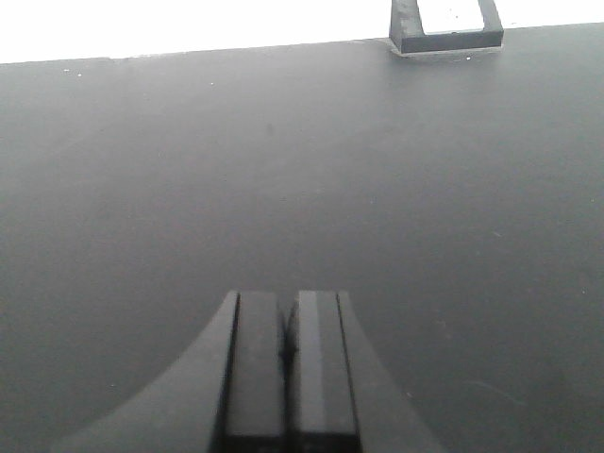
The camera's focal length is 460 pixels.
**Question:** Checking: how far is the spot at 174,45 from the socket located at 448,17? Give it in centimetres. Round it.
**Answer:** 45 cm.

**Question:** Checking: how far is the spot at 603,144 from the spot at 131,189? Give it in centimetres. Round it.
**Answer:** 44 cm.

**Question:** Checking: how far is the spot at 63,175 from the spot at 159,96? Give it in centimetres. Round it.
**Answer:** 21 cm.

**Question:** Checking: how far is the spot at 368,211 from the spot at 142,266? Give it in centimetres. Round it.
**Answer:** 18 cm.

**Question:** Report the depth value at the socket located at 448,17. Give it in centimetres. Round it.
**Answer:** 72 cm.

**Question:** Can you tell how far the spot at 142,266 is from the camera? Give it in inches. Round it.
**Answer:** 14 in.

